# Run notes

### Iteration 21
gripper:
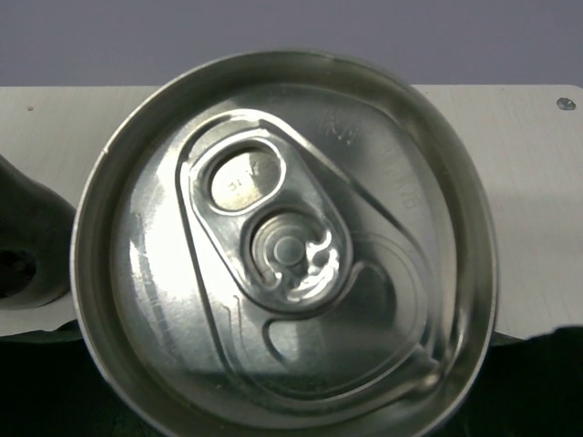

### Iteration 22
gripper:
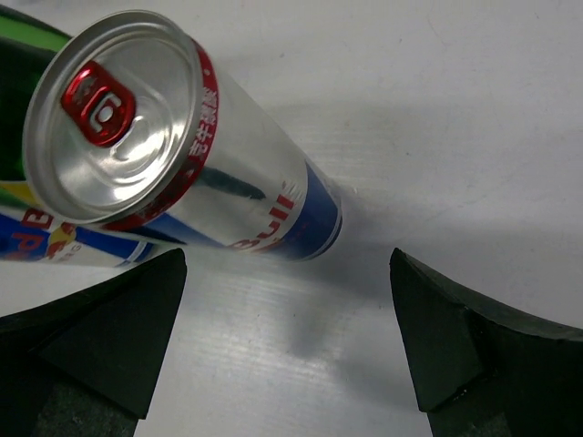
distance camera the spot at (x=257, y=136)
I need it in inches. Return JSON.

{"result_in": 3.8}

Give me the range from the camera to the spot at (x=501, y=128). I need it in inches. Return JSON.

{"result_in": 6.9}

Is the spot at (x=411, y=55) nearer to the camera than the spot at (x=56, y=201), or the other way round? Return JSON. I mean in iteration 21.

{"result": "spot at (x=56, y=201)"}

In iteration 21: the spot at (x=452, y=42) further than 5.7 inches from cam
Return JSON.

{"result": true}

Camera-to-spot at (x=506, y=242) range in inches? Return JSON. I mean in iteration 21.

{"result_in": 7.8}

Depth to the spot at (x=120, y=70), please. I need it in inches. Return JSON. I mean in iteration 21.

{"result_in": 11.4}

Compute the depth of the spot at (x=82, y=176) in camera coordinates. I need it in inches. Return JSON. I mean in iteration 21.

{"result_in": 9.0}

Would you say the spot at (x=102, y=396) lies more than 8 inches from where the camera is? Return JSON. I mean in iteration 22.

{"result": false}

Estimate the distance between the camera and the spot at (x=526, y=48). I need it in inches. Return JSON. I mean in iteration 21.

{"result_in": 12.4}

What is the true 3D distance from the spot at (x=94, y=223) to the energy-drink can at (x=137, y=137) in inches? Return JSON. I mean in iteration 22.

{"result_in": 0.8}

